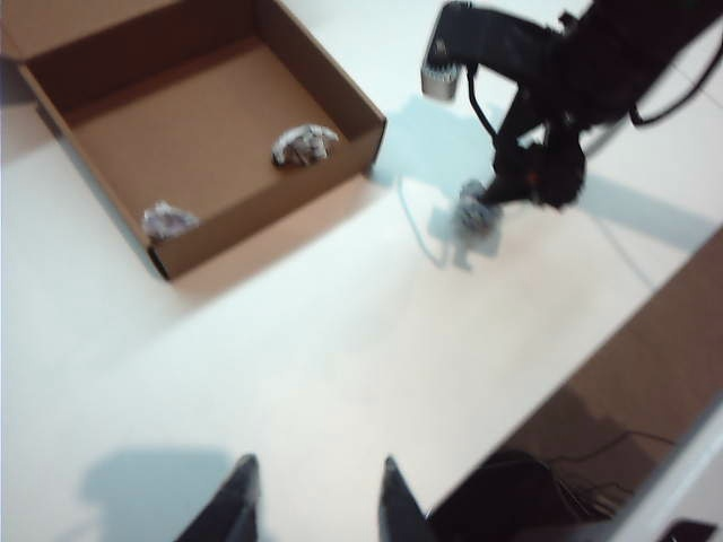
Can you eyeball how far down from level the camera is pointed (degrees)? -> About 66 deg
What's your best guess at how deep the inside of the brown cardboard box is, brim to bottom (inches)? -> About 2.4 inches
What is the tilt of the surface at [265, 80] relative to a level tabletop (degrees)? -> About 1 deg
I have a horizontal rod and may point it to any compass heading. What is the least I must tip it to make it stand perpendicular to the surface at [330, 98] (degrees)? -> About 1 deg
